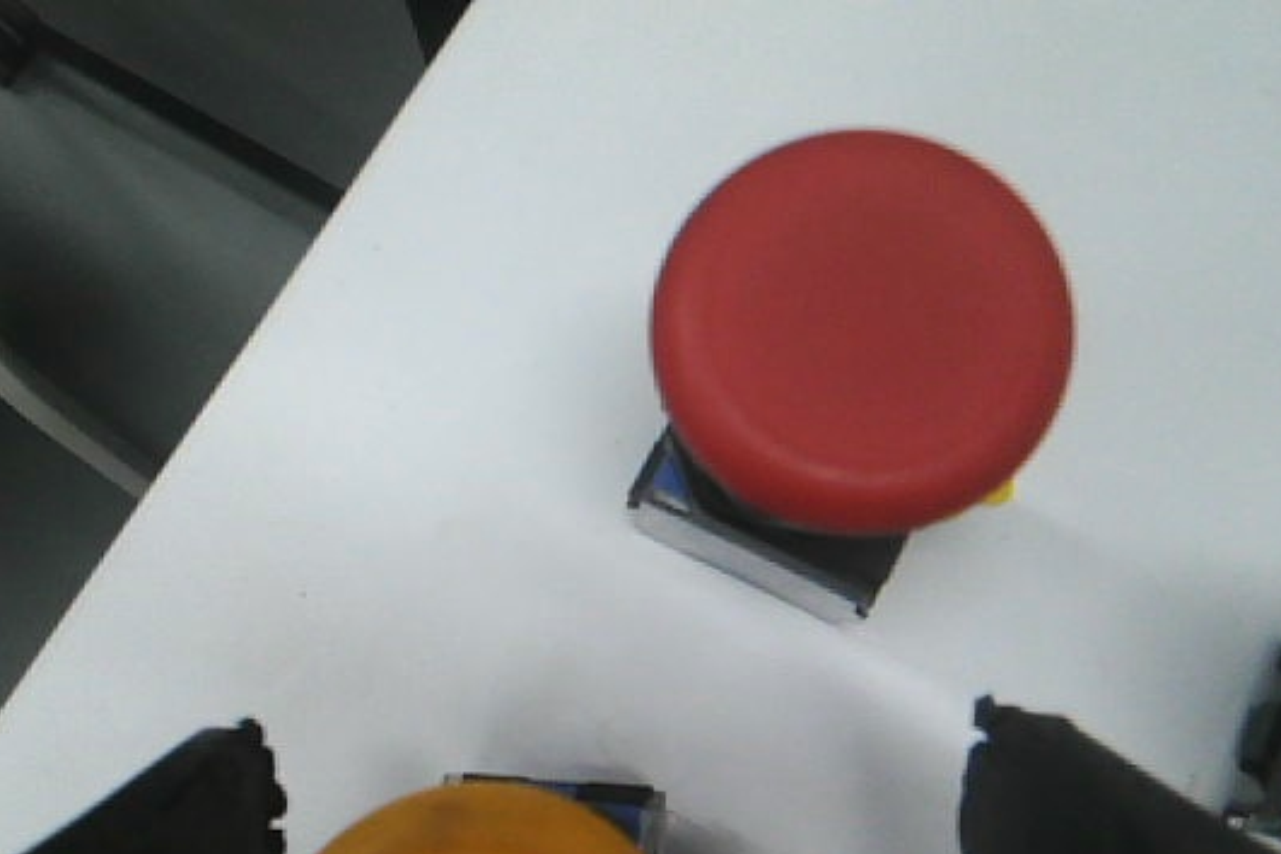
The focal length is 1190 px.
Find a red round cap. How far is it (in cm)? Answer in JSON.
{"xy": [864, 300], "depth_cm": 10.9}
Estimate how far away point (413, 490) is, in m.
0.184
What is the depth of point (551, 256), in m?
0.191
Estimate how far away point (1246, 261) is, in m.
0.188
